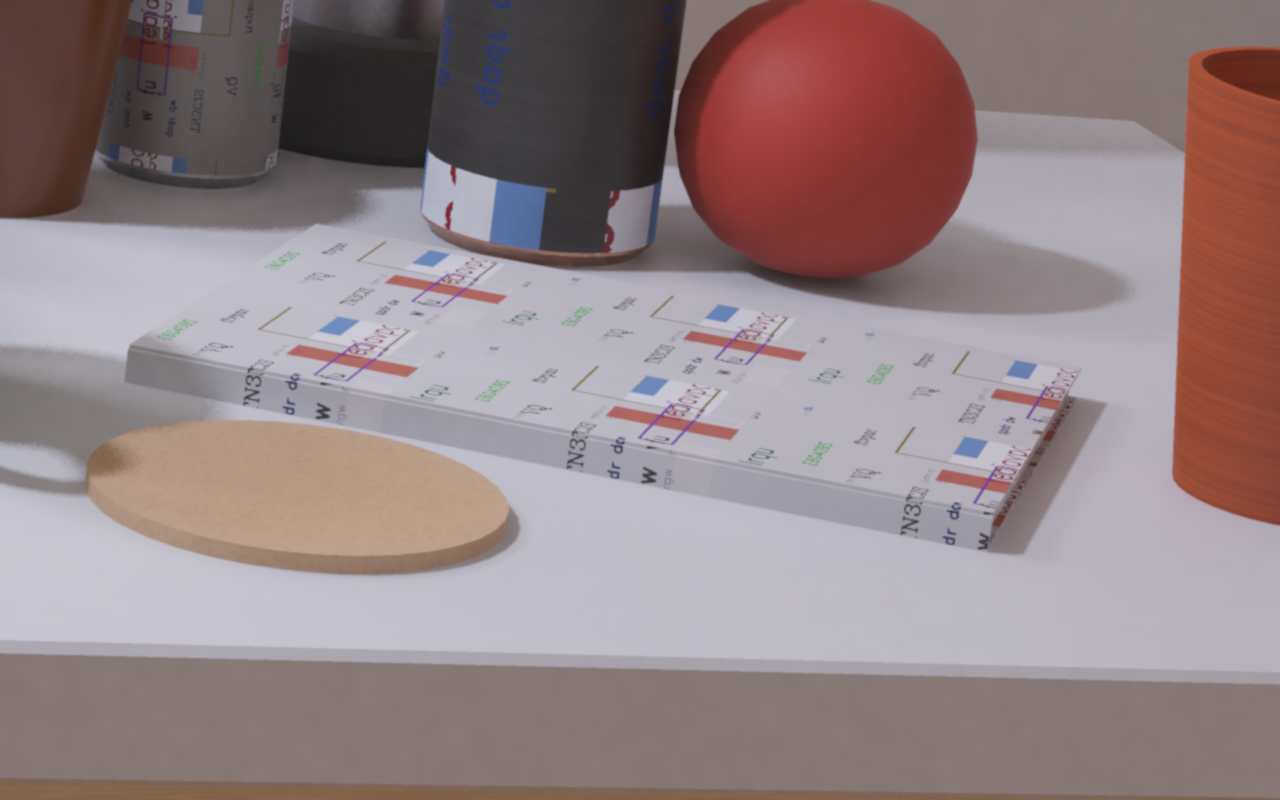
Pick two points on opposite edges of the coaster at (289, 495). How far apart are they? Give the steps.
True span ≈ 9.1 cm
Endpoints: (86, 477), (507, 516)
Span in the image = √((507 - 86)² + (516 - 477)²) = 423 px
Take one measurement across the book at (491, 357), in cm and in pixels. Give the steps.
True span ≈ 21.1 cm
Endpoints: (194, 302), (1040, 460)
Span in the image = √((1040 - 194)² + (460 - 302)²) = 861 px
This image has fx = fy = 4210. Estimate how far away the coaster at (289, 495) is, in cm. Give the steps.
Distance = focal length · true span / span in the image = 4210 · 9.1 / 423 = 90.6 cm
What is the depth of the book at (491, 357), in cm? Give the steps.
Distance = focal length · true span / span in the image = 4210 · 21.1 / 861 = 103.2 cm
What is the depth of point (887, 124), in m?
1.133
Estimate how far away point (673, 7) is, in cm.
114.4
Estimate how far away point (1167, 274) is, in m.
1.233
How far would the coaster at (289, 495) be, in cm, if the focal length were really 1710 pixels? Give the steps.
Distance = focal length · true span / span in the image = 1710 · 9.1 / 423 = 36.8 cm
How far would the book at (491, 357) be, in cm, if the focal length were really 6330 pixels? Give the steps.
Distance = focal length · true span / span in the image = 6330 · 21.1 / 861 = 155.1 cm
